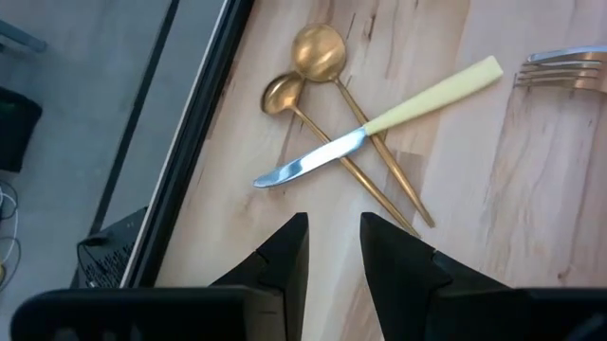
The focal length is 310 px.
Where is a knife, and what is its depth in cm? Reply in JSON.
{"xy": [467, 81], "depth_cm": 23.9}
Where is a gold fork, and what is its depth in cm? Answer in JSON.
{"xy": [570, 67], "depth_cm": 21.2}
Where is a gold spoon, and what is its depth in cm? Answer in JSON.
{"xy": [319, 46], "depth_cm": 27.7}
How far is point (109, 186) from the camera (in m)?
1.62
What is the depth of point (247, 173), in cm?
30.4
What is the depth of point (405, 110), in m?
0.25
